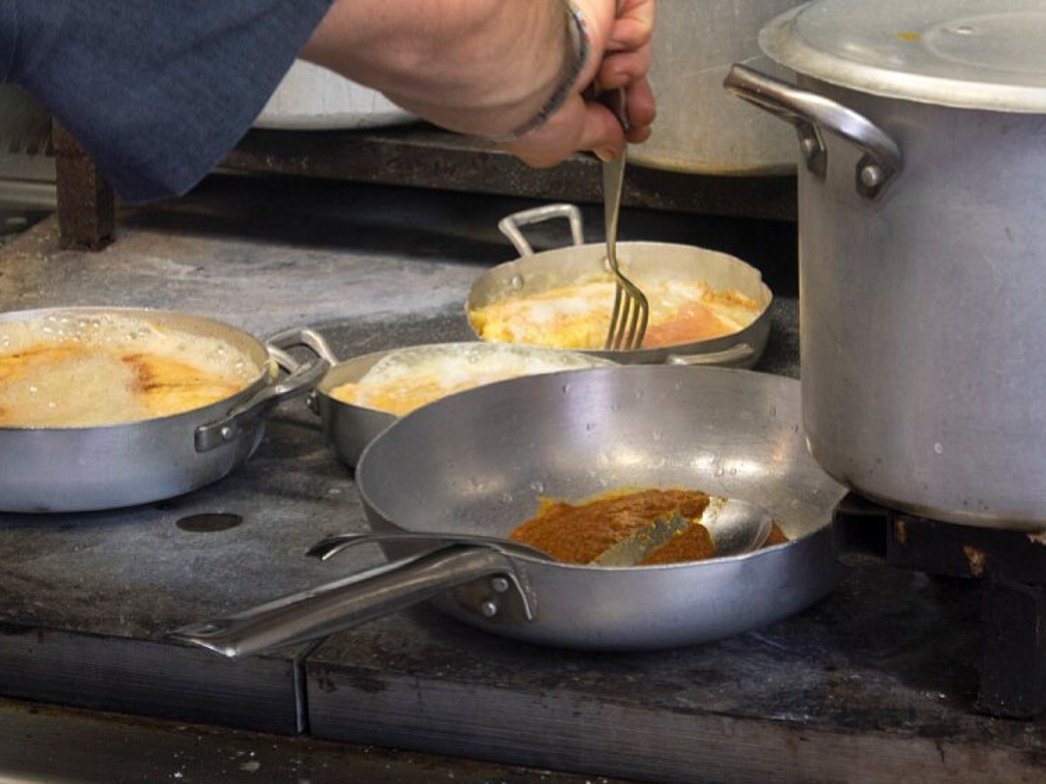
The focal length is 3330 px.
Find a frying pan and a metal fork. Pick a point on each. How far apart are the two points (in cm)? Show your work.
Frying pan: at (574, 464), depth ≈ 137.7 cm
Metal fork: at (615, 168), depth ≈ 136.6 cm
Gap in the image plane ≈ 12.3 cm
Depth gap = 137.7 − 136.6 = 1.1 cm
Total distance = √(gap in the image plane² + depth gap²) = √(12.3² + 1.1²) = 12.3 cm
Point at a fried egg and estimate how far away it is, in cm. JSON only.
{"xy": [595, 310], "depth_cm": 154.7}
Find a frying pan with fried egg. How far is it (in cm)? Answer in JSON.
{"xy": [122, 441], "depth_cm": 138.2}
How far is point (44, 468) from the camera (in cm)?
138.6
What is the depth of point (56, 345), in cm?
150.1
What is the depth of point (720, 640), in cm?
128.0
